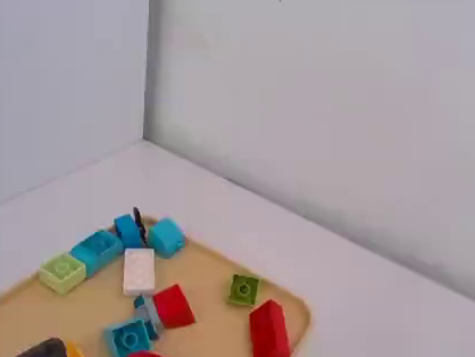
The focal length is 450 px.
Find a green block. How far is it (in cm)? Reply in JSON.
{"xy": [242, 288], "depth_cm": 49.8}
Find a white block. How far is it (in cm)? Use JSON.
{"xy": [140, 272], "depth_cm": 48.7}
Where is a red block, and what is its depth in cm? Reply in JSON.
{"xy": [269, 337], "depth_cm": 43.6}
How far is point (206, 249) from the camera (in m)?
0.551
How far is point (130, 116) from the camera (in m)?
0.701
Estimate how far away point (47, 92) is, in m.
0.546
